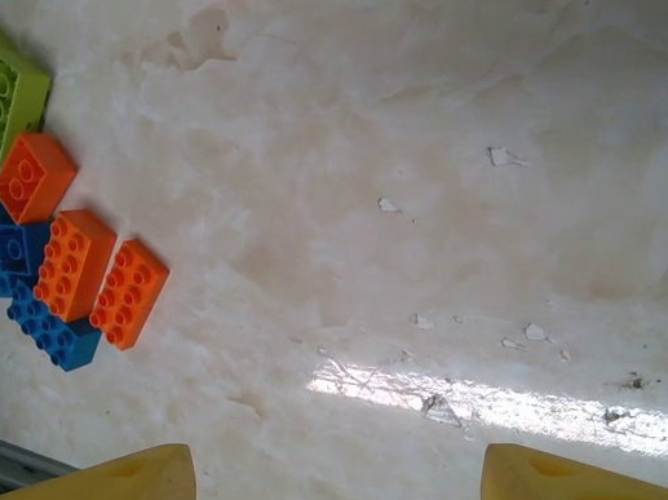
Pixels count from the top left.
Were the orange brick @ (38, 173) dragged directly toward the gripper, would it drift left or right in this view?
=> right
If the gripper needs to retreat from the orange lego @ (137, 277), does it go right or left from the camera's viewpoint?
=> right
